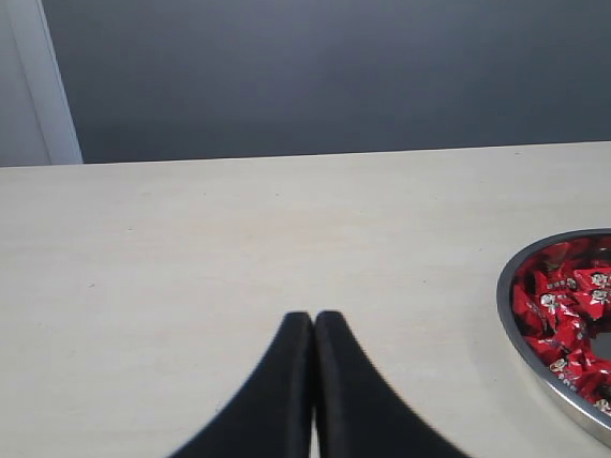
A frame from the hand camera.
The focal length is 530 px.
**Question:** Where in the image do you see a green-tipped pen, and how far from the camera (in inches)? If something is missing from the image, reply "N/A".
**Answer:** N/A

**Question:** Estimate, in the real 3D scene, the distance from the spot at (553,132) to the grey wall at (341,65). If something is missing from the image, reply "N/A".
**Answer:** About 17.1 in.

